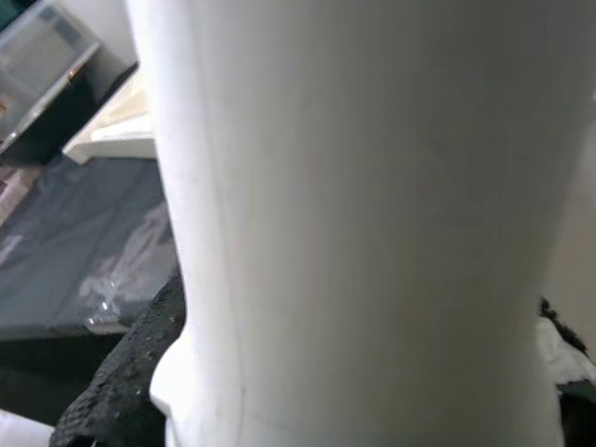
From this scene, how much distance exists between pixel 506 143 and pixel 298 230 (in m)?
0.027

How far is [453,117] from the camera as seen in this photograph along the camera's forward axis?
47 millimetres

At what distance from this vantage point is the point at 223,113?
0.048m

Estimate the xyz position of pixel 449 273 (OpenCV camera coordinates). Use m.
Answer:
(0.020, 0.007, 0.052)

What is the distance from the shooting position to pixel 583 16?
0.141ft

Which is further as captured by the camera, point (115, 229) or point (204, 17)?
point (115, 229)

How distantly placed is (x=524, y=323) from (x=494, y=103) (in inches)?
1.38

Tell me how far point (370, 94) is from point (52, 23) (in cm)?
107.5

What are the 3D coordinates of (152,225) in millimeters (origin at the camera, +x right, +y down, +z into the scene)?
(-160, 3, 442)

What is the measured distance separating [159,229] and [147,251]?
2.8 centimetres

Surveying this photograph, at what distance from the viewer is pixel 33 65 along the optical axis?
86.2 centimetres

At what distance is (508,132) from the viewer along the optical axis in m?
0.048

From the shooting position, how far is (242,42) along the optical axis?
4.5cm

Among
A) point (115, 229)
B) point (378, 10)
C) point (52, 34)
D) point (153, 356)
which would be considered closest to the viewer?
point (378, 10)

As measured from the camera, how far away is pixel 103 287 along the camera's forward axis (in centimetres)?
42.3

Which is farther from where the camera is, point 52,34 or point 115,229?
point 52,34

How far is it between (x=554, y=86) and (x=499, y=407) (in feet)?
0.147

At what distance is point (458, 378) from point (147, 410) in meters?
0.047

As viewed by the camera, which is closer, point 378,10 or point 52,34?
point 378,10

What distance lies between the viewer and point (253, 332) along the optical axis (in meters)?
0.055

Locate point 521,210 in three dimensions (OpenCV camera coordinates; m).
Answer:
(0.028, -0.002, 0.050)

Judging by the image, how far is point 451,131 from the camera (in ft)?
0.154

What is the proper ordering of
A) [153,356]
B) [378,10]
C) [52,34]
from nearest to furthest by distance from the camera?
[378,10], [153,356], [52,34]
